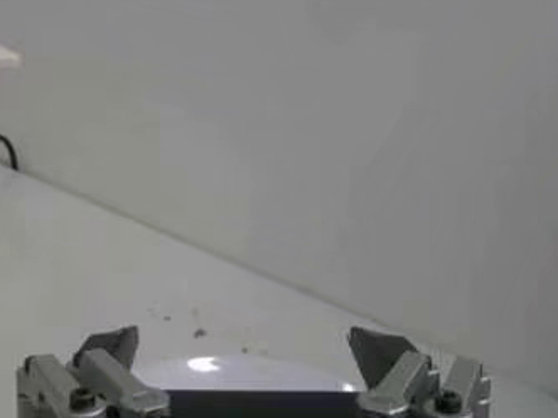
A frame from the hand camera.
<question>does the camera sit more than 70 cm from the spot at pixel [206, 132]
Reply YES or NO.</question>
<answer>NO</answer>
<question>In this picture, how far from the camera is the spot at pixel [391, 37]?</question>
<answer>approx. 49.3 cm</answer>
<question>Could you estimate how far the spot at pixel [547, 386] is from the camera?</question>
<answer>approx. 54.2 cm</answer>
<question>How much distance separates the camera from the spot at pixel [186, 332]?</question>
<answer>approx. 43.5 cm</answer>
